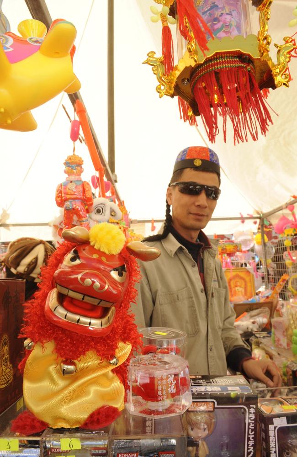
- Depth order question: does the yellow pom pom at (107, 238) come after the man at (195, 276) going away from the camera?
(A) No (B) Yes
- A
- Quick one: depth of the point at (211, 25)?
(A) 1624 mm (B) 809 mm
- B
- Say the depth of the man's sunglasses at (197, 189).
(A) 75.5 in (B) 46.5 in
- B
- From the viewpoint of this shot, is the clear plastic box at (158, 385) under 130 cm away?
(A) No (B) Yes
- B
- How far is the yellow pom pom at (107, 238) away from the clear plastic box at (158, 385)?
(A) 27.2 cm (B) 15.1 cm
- A
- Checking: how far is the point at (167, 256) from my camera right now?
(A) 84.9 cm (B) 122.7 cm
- B
